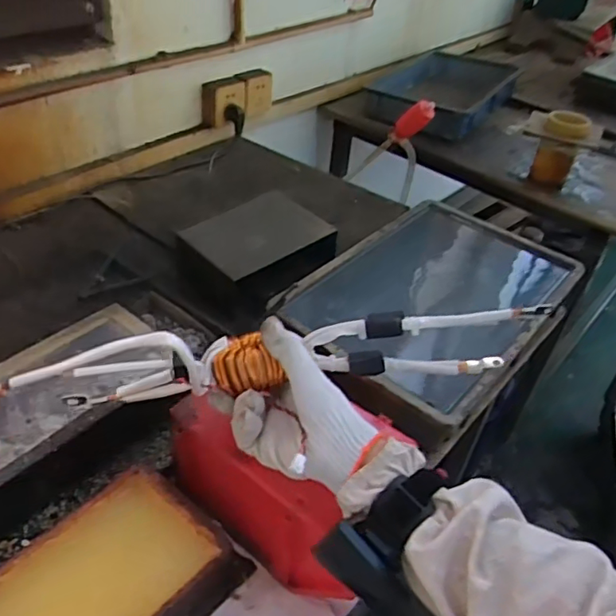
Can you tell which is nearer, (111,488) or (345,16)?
(111,488)

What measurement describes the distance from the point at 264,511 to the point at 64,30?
2.864 feet

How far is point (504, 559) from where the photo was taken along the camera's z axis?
0.369 m

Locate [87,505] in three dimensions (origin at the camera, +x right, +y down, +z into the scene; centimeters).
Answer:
(-20.5, 18.4, 54.3)

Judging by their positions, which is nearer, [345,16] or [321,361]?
[321,361]

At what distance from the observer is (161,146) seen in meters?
1.234

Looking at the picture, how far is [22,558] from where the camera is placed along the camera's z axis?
0.496 m

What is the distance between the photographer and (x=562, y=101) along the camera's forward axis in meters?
1.709

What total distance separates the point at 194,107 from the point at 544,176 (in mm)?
806

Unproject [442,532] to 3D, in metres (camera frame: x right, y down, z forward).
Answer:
(0.089, 0.148, 0.383)

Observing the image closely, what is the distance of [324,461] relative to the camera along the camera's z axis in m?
0.452

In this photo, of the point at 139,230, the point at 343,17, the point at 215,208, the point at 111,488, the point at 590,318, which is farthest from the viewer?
the point at 590,318

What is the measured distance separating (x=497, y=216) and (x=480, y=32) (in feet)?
2.438

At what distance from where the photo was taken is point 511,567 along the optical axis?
1.199 ft

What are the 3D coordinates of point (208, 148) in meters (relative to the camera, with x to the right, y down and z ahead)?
(-0.224, -0.359, 1.311)

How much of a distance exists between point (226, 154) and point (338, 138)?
478 mm

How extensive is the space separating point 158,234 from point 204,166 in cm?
29.7

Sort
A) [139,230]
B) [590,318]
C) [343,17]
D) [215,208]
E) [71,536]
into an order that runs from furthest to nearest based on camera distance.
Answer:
[590,318]
[343,17]
[215,208]
[139,230]
[71,536]

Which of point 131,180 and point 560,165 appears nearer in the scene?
point 131,180

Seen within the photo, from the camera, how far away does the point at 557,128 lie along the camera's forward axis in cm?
127.7

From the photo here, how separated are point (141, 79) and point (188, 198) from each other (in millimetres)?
243

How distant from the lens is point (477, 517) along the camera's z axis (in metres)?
0.385

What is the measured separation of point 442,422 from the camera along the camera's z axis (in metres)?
0.659
